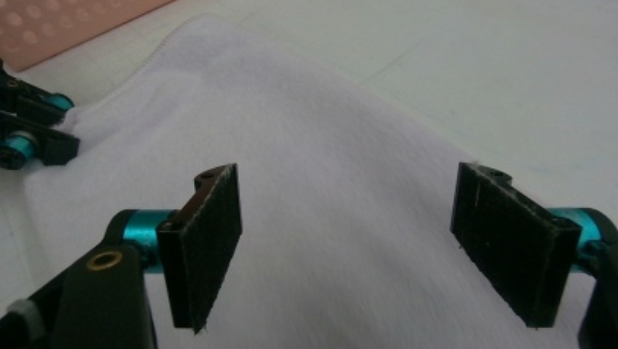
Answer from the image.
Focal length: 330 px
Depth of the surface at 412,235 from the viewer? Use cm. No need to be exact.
The depth is 16 cm.
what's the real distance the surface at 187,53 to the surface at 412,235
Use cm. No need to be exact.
I get 20 cm.
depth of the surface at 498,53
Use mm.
Looks like 232 mm.
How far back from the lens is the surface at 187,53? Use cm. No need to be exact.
The depth is 24 cm.
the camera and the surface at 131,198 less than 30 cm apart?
yes
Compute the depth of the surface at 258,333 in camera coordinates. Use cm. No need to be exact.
Around 14 cm.
